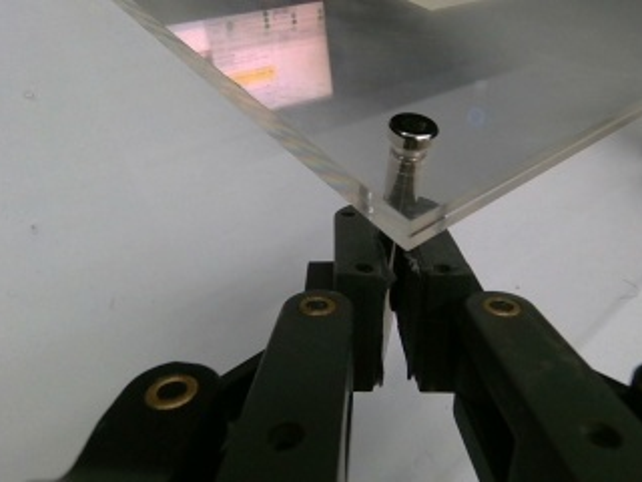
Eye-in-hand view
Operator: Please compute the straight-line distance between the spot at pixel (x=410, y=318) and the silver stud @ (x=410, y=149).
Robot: 3.2 cm
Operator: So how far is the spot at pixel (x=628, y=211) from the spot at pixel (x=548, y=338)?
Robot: 18.3 cm
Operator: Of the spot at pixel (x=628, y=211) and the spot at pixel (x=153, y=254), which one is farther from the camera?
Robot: The spot at pixel (x=628, y=211)
